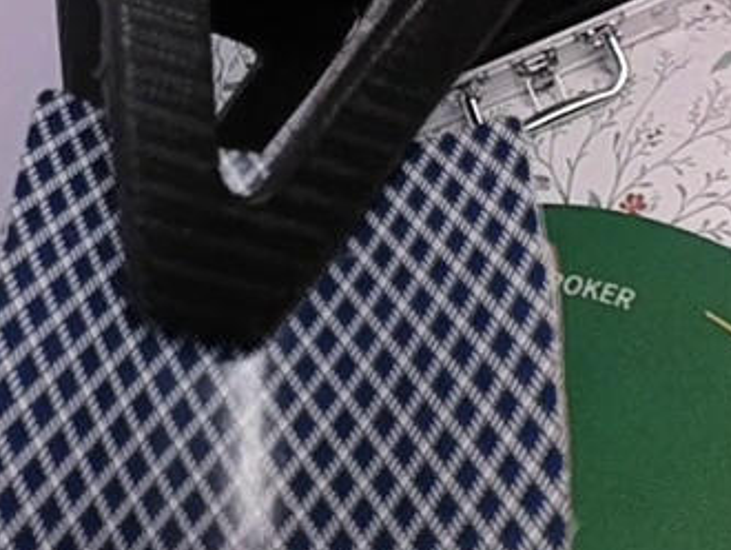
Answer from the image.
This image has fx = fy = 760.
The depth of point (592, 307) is 0.366 metres.
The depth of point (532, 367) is 0.074 metres.
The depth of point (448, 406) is 0.072 metres.
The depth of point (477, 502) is 0.069 metres.
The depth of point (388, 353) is 0.074 metres.
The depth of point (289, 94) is 0.144 metres.
